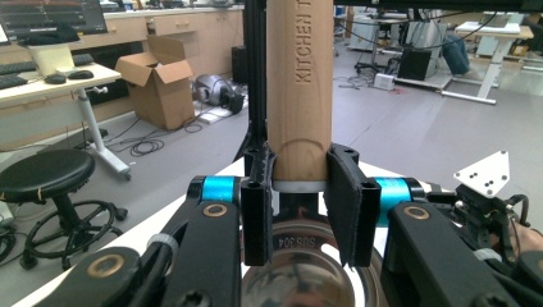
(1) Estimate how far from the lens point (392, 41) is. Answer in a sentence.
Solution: Along the camera's viewing axis, point (392, 41) is 3.98 m out.
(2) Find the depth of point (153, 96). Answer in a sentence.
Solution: Looking through the camera, point (153, 96) is about 2.20 m away.
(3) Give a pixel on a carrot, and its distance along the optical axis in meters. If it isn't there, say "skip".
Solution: skip
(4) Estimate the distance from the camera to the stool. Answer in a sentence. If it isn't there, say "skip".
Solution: The camera sees the stool at a depth of 1.00 m.
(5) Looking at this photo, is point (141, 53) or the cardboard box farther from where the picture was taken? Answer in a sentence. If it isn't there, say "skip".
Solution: In this photo, of point (141, 53) and the cardboard box, the more distant one is point (141, 53).
